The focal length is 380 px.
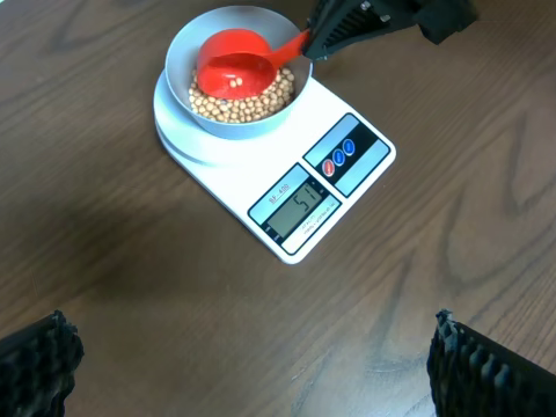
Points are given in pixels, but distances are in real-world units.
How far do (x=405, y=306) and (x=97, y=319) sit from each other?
0.869 feet

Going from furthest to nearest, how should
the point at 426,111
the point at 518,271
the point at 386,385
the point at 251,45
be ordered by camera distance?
the point at 426,111
the point at 518,271
the point at 386,385
the point at 251,45

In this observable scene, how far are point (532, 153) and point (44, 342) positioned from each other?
1.424ft

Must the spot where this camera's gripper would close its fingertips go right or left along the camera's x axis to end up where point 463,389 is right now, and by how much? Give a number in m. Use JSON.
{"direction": "right", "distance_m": 0.049}

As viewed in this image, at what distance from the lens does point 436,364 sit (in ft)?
0.33

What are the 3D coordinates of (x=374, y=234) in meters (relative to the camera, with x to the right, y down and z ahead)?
(0.087, 0.024, 0.348)

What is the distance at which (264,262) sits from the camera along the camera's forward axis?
1.102ft

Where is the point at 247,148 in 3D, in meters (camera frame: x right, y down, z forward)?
(-0.028, -0.052, 0.331)

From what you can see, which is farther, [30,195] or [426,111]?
[426,111]

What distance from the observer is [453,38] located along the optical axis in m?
0.43

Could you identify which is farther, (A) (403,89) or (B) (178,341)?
(A) (403,89)

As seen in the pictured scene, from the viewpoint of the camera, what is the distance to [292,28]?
0.32 metres

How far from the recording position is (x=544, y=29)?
0.44m

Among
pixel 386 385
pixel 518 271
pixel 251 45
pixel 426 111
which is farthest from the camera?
pixel 426 111

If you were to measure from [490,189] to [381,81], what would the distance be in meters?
0.15

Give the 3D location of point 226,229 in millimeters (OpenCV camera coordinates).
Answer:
(-48, 20, 345)

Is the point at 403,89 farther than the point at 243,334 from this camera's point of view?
Yes

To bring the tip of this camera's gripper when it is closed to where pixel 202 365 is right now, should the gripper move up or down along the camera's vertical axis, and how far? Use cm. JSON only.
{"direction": "down", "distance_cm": 9.5}

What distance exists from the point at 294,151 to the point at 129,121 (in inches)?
6.93

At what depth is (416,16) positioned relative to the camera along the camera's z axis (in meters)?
0.24

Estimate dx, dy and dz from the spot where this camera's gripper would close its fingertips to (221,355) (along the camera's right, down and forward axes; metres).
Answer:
(-0.040, 0.088, 0.214)

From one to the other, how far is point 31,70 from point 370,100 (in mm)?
370

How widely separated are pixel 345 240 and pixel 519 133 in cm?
21.3

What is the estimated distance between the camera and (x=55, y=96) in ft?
1.27

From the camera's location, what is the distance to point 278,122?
0.31 metres

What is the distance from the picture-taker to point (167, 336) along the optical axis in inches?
12.28

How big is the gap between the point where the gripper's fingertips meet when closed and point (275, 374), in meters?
0.23
